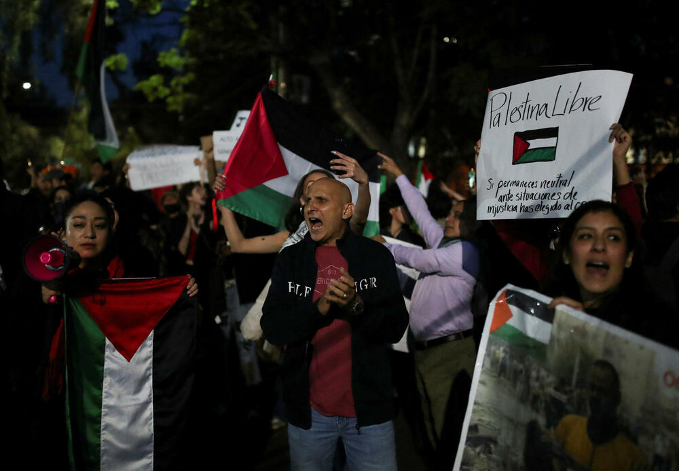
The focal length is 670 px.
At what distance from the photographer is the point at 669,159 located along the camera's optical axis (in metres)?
10.2

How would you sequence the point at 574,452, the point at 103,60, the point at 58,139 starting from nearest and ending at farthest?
1. the point at 574,452
2. the point at 103,60
3. the point at 58,139

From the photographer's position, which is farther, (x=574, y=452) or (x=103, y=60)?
(x=103, y=60)

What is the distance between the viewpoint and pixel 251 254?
15.8ft

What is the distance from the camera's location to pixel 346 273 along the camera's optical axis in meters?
2.78

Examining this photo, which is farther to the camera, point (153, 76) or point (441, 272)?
point (153, 76)

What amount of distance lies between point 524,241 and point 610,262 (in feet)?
3.80

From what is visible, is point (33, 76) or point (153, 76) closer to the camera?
point (153, 76)

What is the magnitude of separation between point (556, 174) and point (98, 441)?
284 centimetres

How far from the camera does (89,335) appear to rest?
12.3 feet

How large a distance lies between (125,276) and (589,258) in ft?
9.00

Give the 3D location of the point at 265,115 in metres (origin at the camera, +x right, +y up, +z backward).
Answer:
(-0.52, 0.85, -4.69)

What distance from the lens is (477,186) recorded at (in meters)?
3.63

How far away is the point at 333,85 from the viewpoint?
1565 cm

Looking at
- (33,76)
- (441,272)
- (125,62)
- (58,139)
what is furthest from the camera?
(58,139)

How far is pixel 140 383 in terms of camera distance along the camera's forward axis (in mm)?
3814

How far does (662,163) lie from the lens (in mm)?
10062

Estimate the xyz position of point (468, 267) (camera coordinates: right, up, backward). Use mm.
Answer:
(858, -211, -4449)

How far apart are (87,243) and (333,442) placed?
5.74 ft

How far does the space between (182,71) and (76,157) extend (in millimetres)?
13380

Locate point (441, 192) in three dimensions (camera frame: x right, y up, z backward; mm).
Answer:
(1226, 517, -8008)

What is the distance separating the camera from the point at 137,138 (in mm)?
37750

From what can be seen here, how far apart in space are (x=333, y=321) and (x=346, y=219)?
516mm
